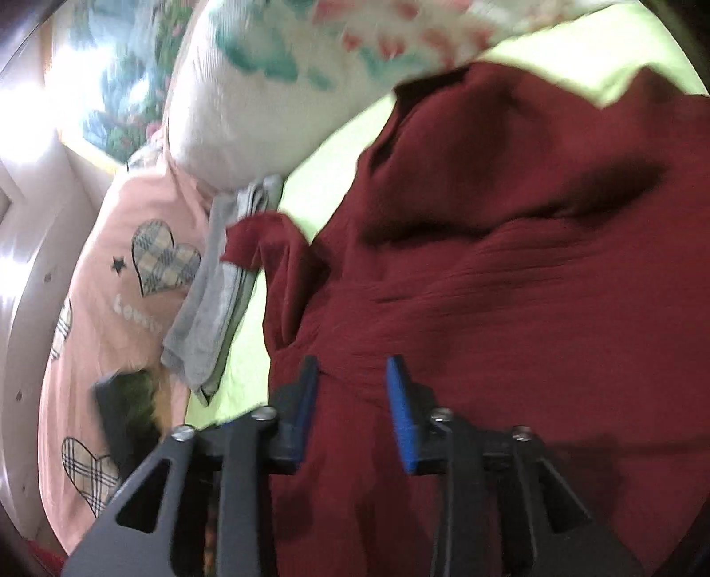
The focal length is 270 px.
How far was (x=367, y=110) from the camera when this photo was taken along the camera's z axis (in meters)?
0.35

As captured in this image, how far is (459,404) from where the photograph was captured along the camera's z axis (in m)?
0.14

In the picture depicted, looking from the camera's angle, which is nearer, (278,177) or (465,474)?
(465,474)

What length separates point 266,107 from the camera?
38.4 cm

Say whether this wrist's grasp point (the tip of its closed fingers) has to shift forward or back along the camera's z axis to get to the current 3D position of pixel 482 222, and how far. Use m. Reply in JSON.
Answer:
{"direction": "forward", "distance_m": 0.030}

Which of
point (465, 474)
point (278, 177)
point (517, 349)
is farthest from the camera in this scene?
point (278, 177)

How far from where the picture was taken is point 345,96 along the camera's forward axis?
348mm

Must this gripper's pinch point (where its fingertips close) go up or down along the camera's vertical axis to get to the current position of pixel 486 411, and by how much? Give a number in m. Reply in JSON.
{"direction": "down", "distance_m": 0.026}

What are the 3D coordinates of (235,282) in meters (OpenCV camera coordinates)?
(-0.219, -0.018, 0.491)

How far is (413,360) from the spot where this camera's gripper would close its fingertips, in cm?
5.5

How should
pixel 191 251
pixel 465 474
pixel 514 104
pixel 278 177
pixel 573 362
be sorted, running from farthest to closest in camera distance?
1. pixel 191 251
2. pixel 278 177
3. pixel 514 104
4. pixel 573 362
5. pixel 465 474

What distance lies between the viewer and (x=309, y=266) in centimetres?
27.7

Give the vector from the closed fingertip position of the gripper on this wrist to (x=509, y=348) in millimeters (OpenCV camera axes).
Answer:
(86, -6, 1)

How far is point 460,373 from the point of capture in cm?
14.4

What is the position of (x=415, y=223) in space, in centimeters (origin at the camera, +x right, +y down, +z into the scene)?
(4.9, -5.1, 19.7)

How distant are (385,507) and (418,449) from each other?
115mm

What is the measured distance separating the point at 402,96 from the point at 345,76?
15.8 centimetres

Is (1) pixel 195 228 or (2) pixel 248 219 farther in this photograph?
(1) pixel 195 228

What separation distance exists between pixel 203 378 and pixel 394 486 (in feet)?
1.39

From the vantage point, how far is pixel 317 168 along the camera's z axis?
424 mm

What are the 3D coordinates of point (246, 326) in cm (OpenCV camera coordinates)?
(-18.3, 5.9, 45.5)

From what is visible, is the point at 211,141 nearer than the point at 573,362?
No

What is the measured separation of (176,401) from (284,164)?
1.996 feet

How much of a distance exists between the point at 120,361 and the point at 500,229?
695 mm

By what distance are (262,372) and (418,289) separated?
249mm

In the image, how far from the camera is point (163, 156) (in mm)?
579

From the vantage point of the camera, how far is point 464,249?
0.18m
